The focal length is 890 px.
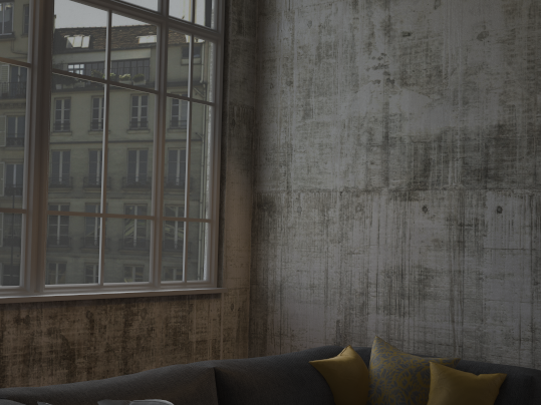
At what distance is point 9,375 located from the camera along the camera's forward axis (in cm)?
594

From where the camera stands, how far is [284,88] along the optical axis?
8145 mm

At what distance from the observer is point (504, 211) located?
6.96 meters

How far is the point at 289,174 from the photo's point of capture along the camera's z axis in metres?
8.07

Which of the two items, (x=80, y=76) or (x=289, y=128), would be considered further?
(x=289, y=128)

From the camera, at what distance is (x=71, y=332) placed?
642cm

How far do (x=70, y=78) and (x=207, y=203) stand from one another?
6.15 feet

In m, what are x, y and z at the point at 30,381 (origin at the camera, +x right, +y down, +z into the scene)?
(-1.68, 1.26, 6.10)

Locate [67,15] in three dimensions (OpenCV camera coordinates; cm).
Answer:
(-150, -139, 649)

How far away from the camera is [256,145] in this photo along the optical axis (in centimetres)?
829

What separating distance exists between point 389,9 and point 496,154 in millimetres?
1552

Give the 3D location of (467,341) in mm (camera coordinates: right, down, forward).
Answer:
(1511, 1077, 7070)

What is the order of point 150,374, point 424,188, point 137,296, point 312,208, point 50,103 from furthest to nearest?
point 312,208, point 424,188, point 137,296, point 50,103, point 150,374

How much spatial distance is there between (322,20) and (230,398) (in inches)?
186

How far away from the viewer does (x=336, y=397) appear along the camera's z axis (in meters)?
4.48

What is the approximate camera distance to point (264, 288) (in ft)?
26.8

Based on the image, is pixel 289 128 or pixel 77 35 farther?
pixel 289 128

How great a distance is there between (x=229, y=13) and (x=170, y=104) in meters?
1.16

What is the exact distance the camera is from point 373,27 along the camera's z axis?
766 cm

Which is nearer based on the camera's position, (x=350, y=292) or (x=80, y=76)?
(x=80, y=76)

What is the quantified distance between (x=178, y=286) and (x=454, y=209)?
2.33 m

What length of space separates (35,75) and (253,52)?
8.65 ft

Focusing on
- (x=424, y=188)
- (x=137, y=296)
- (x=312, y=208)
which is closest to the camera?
(x=137, y=296)
